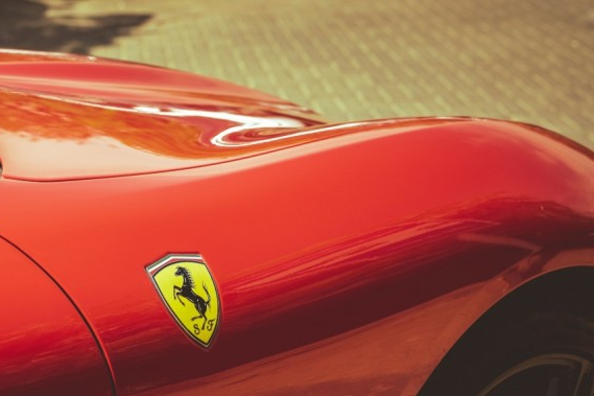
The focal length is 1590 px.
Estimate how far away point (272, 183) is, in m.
1.869
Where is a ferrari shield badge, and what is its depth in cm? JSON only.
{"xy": [189, 295], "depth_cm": 171.8}
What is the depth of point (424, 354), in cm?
187.7
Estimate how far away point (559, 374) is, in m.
2.045
